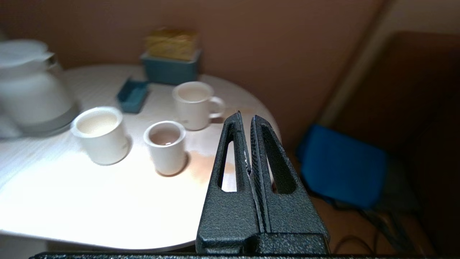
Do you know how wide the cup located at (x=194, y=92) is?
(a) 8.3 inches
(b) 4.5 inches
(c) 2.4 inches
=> (b) 4.5 inches
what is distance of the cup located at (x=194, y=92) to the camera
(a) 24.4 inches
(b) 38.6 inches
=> (a) 24.4 inches
